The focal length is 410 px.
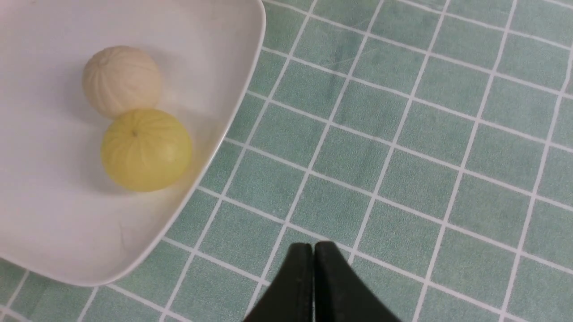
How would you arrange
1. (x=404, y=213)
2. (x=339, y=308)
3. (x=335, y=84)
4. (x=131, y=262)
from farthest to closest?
1. (x=335, y=84)
2. (x=404, y=213)
3. (x=131, y=262)
4. (x=339, y=308)

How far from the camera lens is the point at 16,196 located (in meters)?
0.29

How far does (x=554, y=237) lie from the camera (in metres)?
0.27

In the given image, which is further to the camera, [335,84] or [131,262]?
[335,84]

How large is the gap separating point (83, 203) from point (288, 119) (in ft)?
0.51

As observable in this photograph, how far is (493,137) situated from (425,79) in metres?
0.07

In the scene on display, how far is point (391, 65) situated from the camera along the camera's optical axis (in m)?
0.31

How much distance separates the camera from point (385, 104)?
0.995 feet

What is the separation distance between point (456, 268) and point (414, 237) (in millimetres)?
32

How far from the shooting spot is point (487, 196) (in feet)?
0.91

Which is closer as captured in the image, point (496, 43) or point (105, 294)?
point (105, 294)

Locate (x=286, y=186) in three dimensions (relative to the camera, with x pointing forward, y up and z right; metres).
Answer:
(0.288, -0.013, -0.006)

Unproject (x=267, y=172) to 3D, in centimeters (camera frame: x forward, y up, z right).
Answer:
(29.1, -0.3, -2.0)

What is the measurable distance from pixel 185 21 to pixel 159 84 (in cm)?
6.7

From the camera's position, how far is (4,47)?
0.33 meters

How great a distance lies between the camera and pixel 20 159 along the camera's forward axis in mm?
296

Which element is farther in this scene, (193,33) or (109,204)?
(193,33)

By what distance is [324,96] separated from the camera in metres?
0.31

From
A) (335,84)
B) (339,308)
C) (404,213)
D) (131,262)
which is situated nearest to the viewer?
(339,308)

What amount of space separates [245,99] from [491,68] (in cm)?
18.8

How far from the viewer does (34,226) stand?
0.913 ft

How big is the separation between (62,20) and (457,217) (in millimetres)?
340

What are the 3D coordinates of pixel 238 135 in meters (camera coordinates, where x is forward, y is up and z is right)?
(0.302, 0.024, -0.042)
